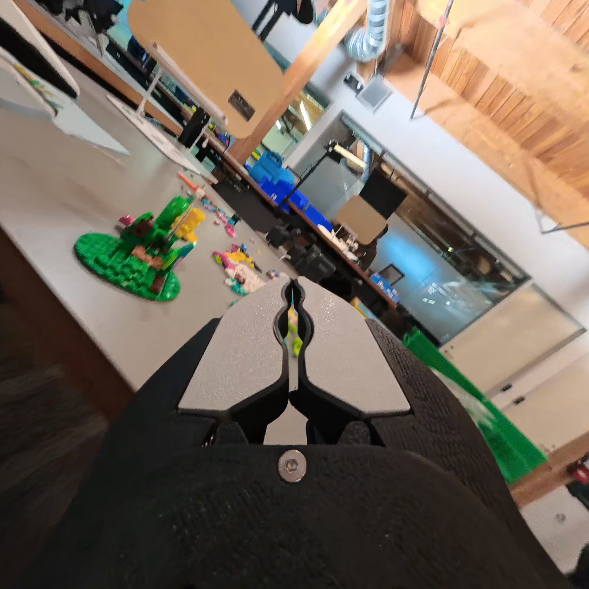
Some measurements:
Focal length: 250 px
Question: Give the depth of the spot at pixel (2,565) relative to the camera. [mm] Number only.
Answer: 464

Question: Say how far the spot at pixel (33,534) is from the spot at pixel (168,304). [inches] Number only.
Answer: 28.4

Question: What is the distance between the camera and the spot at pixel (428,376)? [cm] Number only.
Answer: 7.3

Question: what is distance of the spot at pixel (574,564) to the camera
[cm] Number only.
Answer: 254.5

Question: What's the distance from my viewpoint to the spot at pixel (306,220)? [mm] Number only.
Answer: 1937

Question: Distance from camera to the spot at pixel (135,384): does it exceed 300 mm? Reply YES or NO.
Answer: NO

